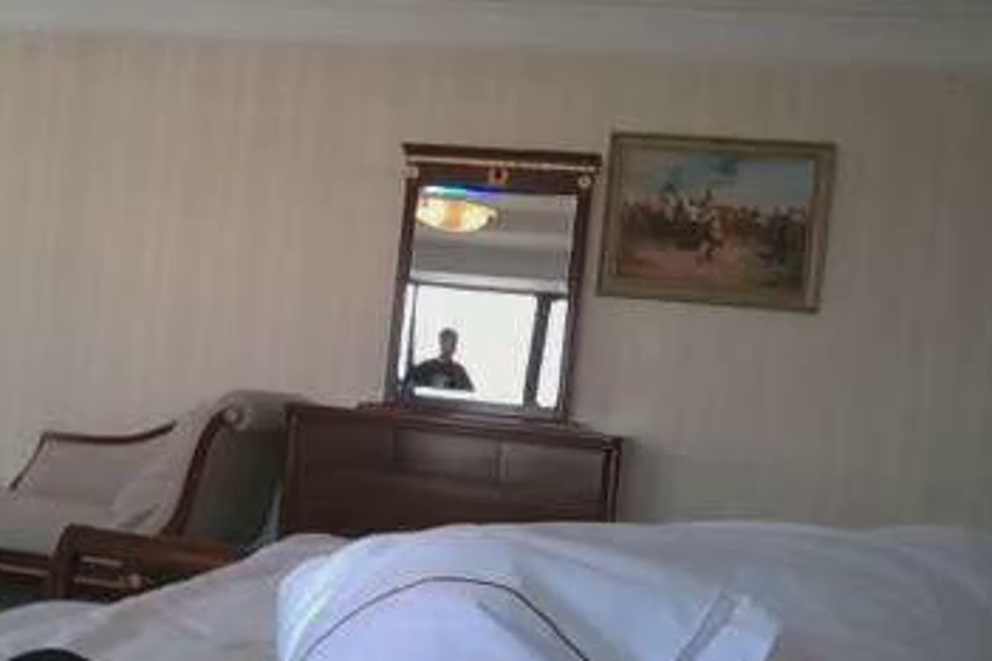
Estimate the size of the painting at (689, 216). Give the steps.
True size ~ 77.9 cm
Opposite edges: (604, 210), (824, 227)
Size in pixels = sqrt((824 - 604)**2 + (227 - 210)**2) = 221 px
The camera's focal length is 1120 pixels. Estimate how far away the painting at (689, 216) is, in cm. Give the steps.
Distance from the camera = focal length * true size / size in pixels = 1120 * 77.9 / 221 = 394.8 cm
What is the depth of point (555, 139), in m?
4.111
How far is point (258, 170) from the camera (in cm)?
432.0
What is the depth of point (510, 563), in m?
0.741
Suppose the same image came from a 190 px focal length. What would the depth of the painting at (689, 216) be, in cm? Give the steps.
Distance from the camera = focal length * true size / size in pixels = 190 * 77.9 / 221 = 67.0 cm
